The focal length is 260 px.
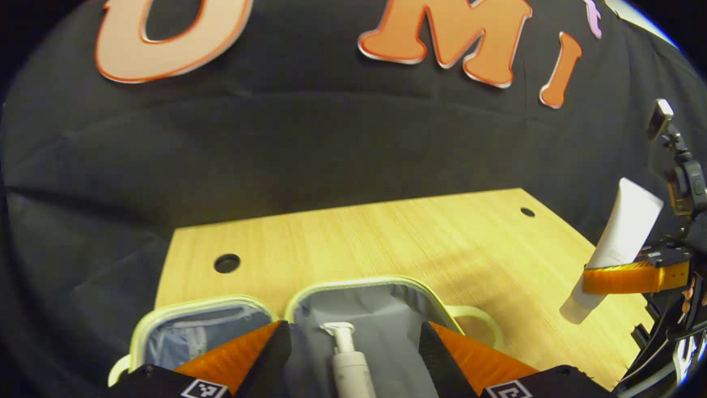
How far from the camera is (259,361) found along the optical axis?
0.089 meters

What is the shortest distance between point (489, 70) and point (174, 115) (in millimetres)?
619

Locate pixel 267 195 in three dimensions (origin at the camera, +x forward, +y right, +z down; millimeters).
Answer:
(551, -190, -12)

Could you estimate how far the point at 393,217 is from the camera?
0.667 m

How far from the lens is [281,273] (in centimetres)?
46.8

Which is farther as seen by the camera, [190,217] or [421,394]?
[190,217]

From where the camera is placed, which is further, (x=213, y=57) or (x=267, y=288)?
(x=267, y=288)

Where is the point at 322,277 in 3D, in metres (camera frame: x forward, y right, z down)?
(0.471, -0.060, 0.168)

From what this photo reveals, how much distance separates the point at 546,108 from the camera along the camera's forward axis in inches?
22.93

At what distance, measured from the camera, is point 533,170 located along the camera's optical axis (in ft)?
2.564

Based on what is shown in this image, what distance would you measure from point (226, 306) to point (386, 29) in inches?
21.50

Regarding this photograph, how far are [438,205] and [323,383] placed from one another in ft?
2.020

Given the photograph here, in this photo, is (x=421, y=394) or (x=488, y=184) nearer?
(x=421, y=394)

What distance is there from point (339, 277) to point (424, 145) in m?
0.375

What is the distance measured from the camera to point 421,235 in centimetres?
60.3

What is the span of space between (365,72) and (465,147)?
35.1 cm

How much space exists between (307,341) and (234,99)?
0.443m

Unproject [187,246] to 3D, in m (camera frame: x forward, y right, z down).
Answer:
(0.496, -0.381, 0.112)

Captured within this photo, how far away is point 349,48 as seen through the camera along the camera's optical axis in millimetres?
349

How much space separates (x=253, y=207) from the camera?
1.843 feet

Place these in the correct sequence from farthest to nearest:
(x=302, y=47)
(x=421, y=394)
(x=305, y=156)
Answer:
(x=305, y=156), (x=302, y=47), (x=421, y=394)

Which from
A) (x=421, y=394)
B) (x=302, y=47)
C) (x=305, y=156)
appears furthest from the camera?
(x=305, y=156)

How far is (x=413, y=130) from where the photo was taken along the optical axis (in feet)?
1.719
